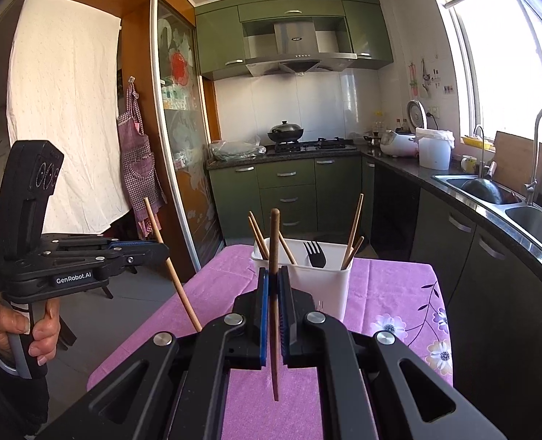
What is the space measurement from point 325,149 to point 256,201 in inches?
29.19

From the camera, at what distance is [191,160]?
1.561 metres

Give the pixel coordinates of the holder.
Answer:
[308, 280]

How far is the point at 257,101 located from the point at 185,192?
1.244 m

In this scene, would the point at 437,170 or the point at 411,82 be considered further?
the point at 411,82

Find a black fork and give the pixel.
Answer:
(313, 253)

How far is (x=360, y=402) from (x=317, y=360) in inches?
1.08

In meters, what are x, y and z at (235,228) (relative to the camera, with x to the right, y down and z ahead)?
(-0.324, 0.078, 2.027)

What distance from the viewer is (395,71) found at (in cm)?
148.9

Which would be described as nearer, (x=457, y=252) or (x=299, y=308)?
(x=299, y=308)

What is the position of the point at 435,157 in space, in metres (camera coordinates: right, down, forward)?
(0.896, -0.341, 0.953)

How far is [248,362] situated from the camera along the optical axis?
0.069 meters

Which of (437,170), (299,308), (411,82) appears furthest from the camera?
(411,82)

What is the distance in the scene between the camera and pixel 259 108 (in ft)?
6.731

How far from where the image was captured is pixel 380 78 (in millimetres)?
1785

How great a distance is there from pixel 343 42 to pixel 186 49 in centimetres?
141.4

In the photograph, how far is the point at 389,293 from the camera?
0.403 meters

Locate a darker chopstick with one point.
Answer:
(274, 309)

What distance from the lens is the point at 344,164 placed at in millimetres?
1708

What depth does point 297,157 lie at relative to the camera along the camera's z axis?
67.40 inches
